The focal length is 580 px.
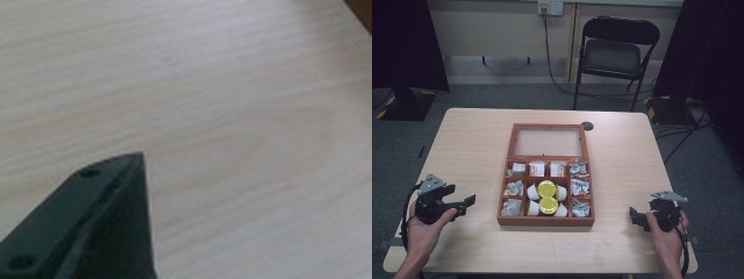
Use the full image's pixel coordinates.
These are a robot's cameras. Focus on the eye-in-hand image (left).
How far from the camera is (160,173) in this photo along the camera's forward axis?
7.91 inches

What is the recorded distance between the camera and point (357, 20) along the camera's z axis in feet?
0.810

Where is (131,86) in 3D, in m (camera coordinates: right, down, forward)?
(-0.019, -0.020, 0.226)

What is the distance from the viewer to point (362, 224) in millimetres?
184

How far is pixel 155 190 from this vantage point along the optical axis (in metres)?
0.197

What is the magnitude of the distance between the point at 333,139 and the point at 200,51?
66 mm

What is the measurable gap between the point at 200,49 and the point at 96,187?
157 millimetres

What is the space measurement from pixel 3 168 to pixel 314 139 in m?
0.106

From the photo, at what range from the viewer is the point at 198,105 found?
219mm

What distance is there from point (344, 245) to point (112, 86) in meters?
0.105

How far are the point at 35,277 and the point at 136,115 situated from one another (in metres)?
0.151

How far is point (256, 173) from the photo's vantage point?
0.653ft

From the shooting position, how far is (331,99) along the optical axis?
219 millimetres

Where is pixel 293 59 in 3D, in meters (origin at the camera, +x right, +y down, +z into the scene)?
(0.044, -0.033, 0.233)

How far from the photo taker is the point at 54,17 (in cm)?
25.0

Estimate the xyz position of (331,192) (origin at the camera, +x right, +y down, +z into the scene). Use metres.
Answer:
(0.050, 0.018, 0.192)

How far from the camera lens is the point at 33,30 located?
246 mm
